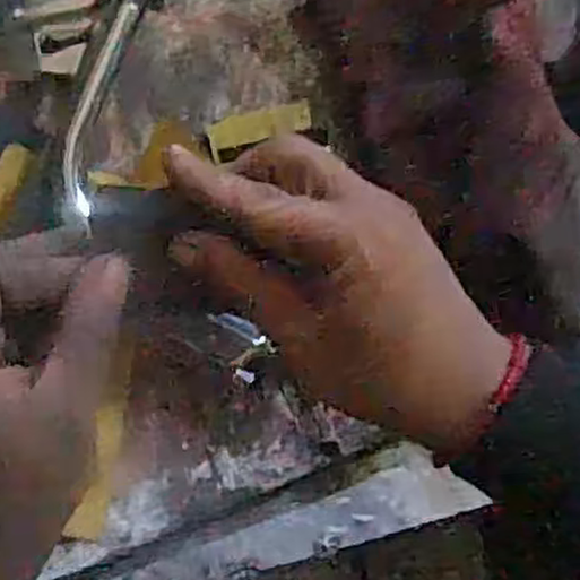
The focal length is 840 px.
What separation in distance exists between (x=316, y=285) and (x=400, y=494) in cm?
24.5

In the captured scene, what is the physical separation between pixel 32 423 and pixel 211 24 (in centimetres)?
38.6

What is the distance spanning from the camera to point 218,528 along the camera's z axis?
50.3cm

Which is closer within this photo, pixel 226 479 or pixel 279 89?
pixel 226 479

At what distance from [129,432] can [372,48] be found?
0.966 ft

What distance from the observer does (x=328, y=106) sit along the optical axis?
1.824 feet

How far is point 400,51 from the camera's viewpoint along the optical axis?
0.55 metres

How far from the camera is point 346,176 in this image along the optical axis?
314 mm

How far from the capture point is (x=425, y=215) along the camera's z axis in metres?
0.49

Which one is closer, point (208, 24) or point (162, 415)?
point (162, 415)

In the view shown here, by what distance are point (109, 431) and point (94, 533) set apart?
0.193ft

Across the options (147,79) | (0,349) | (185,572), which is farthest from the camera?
(147,79)

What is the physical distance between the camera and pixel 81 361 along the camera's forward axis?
30.2 centimetres

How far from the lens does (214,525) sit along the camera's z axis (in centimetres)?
50.4

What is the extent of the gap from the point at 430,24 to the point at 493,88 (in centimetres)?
8.2

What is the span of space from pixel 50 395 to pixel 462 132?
0.30 m

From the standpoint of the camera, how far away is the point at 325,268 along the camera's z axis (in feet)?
0.99

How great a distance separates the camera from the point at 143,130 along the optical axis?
56.3 cm

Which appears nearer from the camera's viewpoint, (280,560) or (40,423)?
(40,423)

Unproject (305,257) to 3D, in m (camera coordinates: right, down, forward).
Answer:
(0.005, -0.012, 0.304)

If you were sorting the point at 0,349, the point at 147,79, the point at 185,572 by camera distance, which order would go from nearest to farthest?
the point at 0,349
the point at 185,572
the point at 147,79

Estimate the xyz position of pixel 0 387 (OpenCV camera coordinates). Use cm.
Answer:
(-9.8, 3.3, 28.1)

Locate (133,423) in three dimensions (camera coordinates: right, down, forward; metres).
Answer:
(-0.095, 0.081, 0.510)
